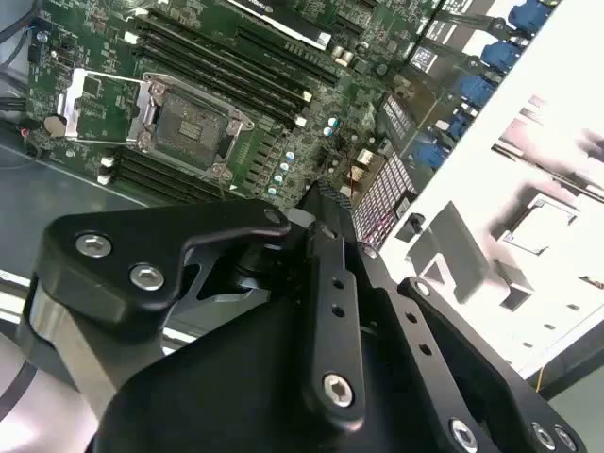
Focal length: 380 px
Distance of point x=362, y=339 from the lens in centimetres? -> Approx. 9.2 cm.
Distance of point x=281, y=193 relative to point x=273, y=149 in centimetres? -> Approx. 4.7 cm.
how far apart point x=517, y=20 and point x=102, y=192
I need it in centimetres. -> Approx. 36.1 cm.
